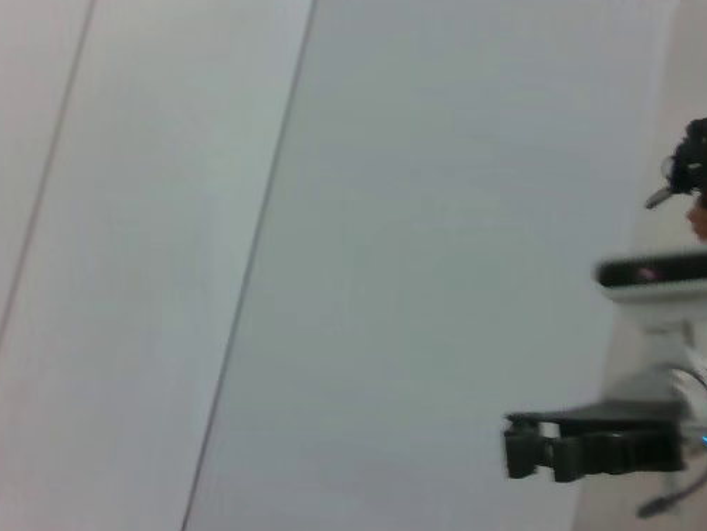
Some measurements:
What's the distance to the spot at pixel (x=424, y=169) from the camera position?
95.3 centimeters
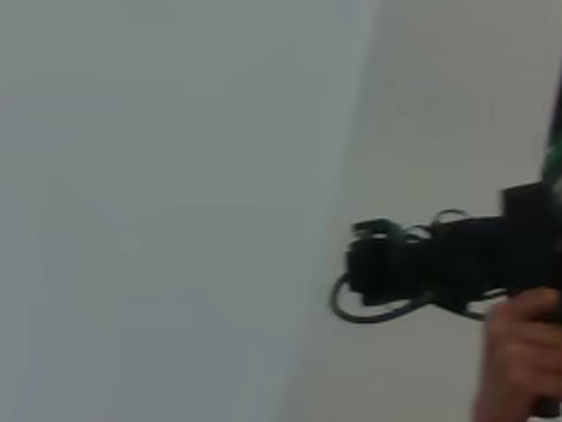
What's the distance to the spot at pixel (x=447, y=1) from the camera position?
196.3 centimeters
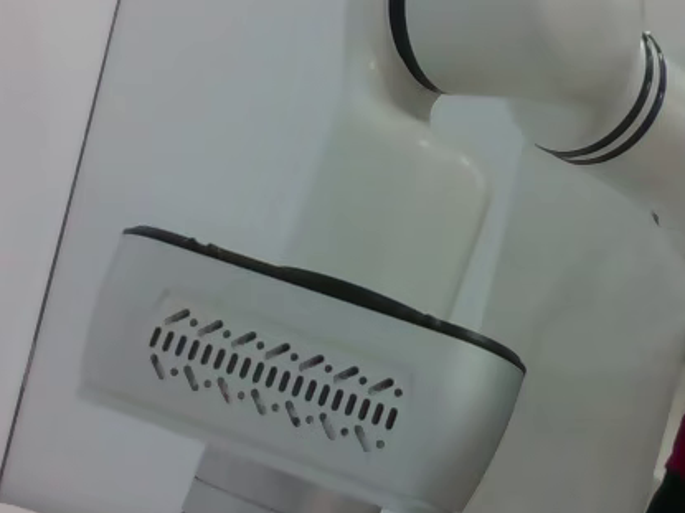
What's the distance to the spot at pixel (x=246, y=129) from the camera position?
94.9 centimeters
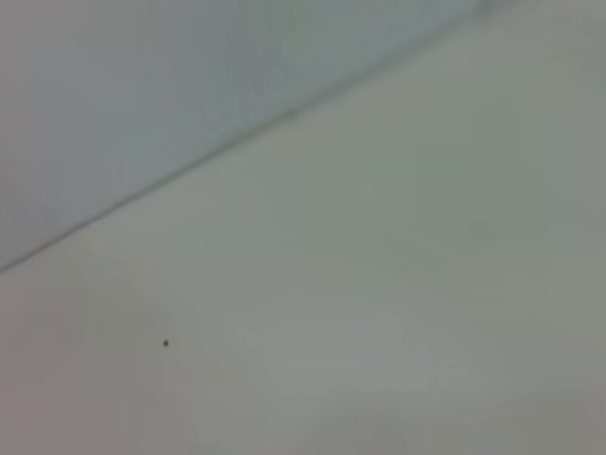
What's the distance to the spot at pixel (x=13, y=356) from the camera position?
39.5 centimeters
